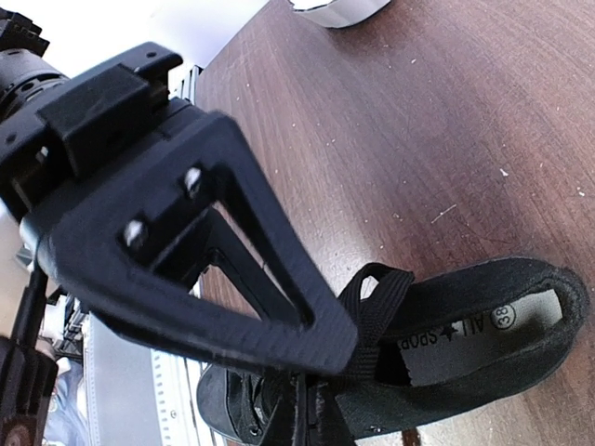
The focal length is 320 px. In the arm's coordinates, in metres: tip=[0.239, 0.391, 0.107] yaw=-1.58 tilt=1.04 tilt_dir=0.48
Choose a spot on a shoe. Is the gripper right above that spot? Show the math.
Shoe: at (457, 341)
Going straight down, the gripper lands at: (348, 384)
Error right in the picture ≈ 0.032 m
Error up in the picture ≈ 0.014 m
Picture right, in the arm's axes = (cos(yaw), sin(yaw)) = (cos(-1.58), sin(-1.58)) = (-0.009, -1.000)
Picture up, in the arm's axes = (-sin(yaw), cos(yaw)) = (1.000, -0.009)
Move = error right × picture right + error up × picture up = 0.032 × (-0.009, -1.000) + 0.014 × (1.000, -0.009) = (0.014, -0.032) m
New position = tip + move = (0.239, 0.391) + (0.014, -0.032) = (0.253, 0.359) m
Length of the move = √(0.014² + (-0.032)²) = 0.035 m
Lined up (within 0.02 m)? 0.035 ≥ 0.02, so no
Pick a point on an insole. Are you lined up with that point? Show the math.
Insole: at (442, 353)
Going straight down, the gripper lands at: (348, 384)
Error right in the picture ≈ 0.024 m
Error up in the picture ≈ 0.009 m
Picture right, in the arm's axes = (cos(yaw), sin(yaw)) = (cos(-1.58), sin(-1.58)) = (-0.009, -1.000)
Picture up, in the arm's axes = (-sin(yaw), cos(yaw)) = (1.000, -0.009)
Move = error right × picture right + error up × picture up = 0.024 × (-0.009, -1.000) + 0.009 × (1.000, -0.009) = (0.009, -0.024) m
New position = tip + move = (0.239, 0.391) + (0.009, -0.024) = (0.248, 0.367) m
Length of the move = √(0.009² + (-0.024)²) = 0.026 m
Lined up (within 0.02 m)? 0.026 ≥ 0.02, so no
